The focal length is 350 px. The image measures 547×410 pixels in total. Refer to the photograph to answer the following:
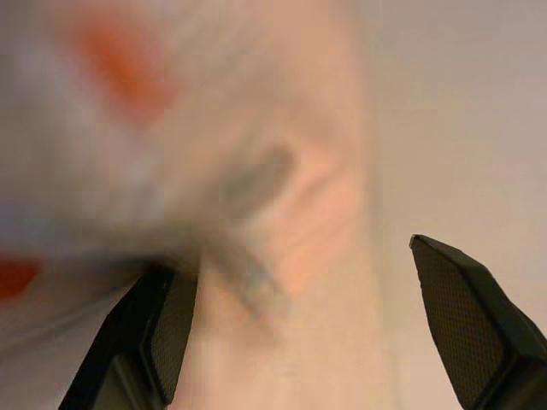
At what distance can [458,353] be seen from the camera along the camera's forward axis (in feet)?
0.264

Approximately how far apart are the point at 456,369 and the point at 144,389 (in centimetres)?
6.9

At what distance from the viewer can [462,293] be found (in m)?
0.078

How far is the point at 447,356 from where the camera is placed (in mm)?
86

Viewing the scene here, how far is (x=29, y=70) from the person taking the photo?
84 mm

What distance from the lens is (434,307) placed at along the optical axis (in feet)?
0.311

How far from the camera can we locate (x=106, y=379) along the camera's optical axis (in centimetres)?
6.1

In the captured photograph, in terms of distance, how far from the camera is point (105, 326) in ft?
0.223

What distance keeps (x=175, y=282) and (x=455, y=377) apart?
2.72 inches

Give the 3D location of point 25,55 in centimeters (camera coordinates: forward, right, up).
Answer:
(8.2, -5.9, 3.4)

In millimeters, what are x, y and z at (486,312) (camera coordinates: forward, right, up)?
(73, 45, -23)

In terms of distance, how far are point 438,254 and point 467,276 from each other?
1.6 cm

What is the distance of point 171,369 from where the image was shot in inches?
3.17

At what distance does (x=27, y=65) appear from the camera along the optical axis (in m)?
0.083

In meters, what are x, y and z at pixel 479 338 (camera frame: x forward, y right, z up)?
(0.074, 0.044, -0.029)

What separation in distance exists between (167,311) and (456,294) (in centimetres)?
6.7
